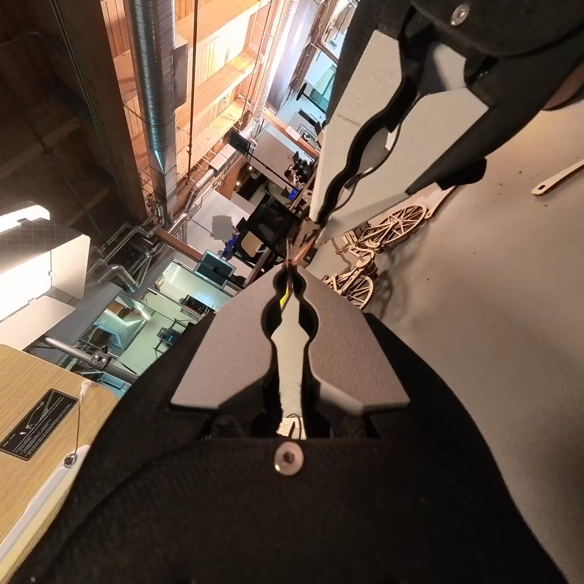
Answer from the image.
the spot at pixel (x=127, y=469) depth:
0.052 m.
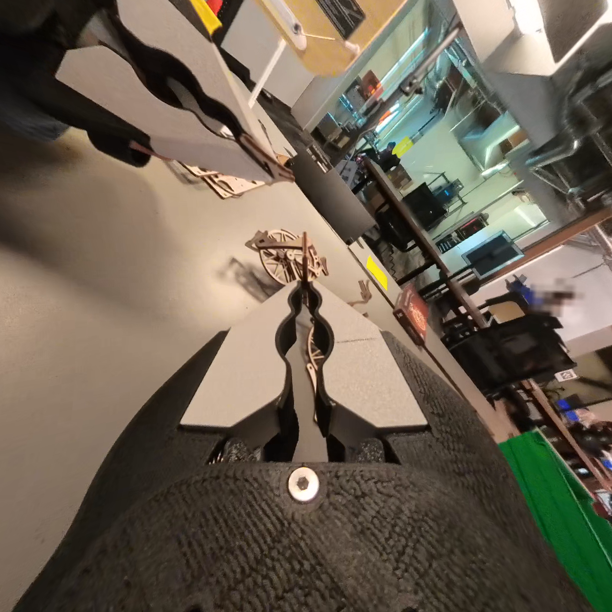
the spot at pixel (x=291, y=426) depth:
0.205 m.
